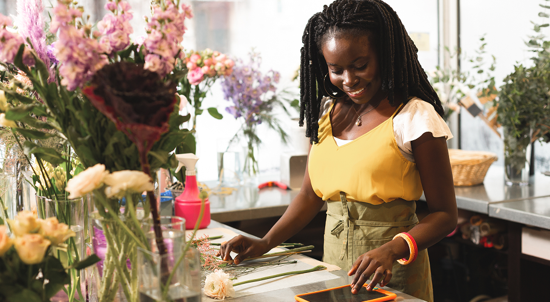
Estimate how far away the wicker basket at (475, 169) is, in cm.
226.4
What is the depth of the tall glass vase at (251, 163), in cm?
253.3
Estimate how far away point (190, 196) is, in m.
1.587
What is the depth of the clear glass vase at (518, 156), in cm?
227.3
